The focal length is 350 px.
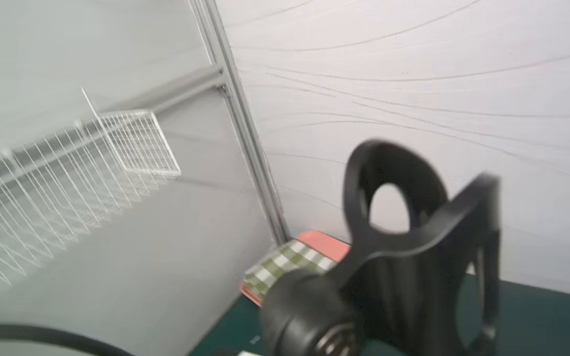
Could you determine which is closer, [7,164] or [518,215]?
[7,164]

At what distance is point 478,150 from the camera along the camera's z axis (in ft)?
1.699

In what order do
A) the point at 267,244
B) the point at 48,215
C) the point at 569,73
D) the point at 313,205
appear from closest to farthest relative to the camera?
the point at 569,73, the point at 48,215, the point at 313,205, the point at 267,244

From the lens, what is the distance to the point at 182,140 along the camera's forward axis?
683 mm

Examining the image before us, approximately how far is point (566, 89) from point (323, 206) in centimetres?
45.5

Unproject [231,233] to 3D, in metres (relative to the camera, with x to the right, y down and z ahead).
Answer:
(-0.114, 0.117, 0.777)

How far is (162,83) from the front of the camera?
25.52 inches

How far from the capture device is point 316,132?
68.2 centimetres

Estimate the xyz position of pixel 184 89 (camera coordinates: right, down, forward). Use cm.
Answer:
(-17.6, -14.4, 66.6)

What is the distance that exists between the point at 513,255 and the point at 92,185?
0.679m

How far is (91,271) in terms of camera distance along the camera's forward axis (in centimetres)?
57.0

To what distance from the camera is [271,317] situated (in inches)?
2.83

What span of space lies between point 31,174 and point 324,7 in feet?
1.542

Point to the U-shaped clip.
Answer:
[418, 310]

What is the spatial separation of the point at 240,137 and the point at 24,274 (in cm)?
43.3

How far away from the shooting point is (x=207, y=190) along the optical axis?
2.388 feet

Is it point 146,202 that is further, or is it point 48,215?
point 146,202

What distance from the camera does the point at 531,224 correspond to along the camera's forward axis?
51.6cm
